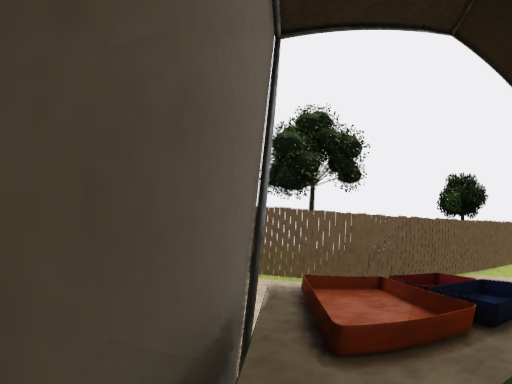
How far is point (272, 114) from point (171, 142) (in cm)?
80.7

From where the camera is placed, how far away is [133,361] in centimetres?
12.4

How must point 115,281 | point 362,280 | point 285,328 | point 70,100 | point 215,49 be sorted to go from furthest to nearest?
point 362,280 > point 285,328 > point 215,49 > point 115,281 > point 70,100

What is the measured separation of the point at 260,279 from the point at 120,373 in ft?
15.988

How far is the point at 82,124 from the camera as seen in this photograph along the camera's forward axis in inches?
3.44

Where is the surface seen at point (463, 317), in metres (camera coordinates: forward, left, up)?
(0.191, -0.340, -0.206)

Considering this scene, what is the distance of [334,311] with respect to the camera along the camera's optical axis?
40.7cm

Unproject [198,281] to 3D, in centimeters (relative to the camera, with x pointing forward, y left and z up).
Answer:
(28.4, 8.2, -12.8)

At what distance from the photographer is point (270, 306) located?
0.446m

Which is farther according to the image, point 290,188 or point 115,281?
point 290,188

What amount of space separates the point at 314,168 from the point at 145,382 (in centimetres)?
864.9

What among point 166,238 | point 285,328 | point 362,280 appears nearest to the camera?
point 166,238

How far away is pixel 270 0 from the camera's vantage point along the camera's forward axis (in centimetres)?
76.6

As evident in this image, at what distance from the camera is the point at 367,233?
17.069ft

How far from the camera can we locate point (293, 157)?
8559 mm

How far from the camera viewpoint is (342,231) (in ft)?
17.401

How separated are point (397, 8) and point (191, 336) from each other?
74.87 inches

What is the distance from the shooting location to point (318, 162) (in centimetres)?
843.0

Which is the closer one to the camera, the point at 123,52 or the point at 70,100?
the point at 70,100

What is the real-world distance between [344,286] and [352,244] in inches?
204.58

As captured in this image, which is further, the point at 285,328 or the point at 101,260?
the point at 285,328

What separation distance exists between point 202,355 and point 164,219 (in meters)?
0.281

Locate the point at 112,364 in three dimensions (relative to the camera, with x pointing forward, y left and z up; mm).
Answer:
(99, 107, -129)
